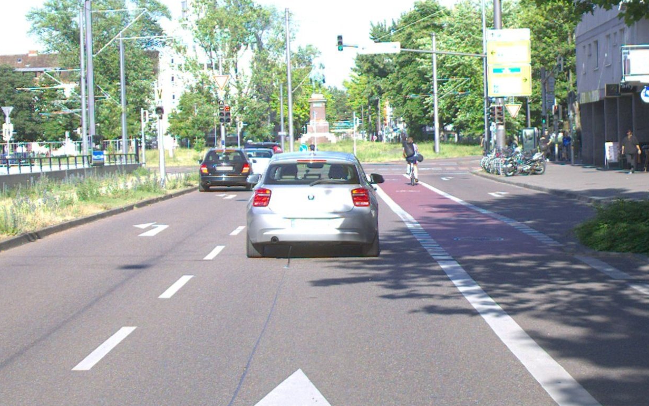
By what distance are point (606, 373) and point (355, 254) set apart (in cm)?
1244

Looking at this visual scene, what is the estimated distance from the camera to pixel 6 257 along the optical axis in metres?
23.7

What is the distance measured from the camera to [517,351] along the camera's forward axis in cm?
1324

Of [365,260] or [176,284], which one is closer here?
[176,284]

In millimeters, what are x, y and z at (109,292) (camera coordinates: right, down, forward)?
(-2172, 900, 18356)

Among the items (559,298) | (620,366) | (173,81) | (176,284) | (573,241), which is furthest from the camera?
(173,81)

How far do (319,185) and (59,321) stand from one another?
812 cm

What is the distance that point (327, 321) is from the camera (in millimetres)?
15378

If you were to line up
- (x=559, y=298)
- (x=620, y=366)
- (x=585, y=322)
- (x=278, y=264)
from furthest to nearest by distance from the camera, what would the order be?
(x=278, y=264) → (x=559, y=298) → (x=585, y=322) → (x=620, y=366)

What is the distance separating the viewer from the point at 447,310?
1664 cm

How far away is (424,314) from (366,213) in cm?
707

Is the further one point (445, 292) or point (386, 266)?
point (386, 266)

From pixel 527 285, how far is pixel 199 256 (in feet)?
18.9

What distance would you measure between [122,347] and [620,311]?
17.2ft

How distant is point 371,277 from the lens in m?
20.5

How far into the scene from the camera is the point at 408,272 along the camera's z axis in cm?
2138

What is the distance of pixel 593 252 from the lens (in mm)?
24759

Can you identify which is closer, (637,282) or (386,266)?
(637,282)

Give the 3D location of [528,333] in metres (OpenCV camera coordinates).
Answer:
(1.65, 1.05, 14.59)

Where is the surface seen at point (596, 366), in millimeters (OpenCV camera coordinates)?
(1883, 1123, 12488)

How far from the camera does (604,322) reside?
15.5 metres

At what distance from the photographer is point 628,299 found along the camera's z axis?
1775 centimetres

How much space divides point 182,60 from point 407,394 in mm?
44637
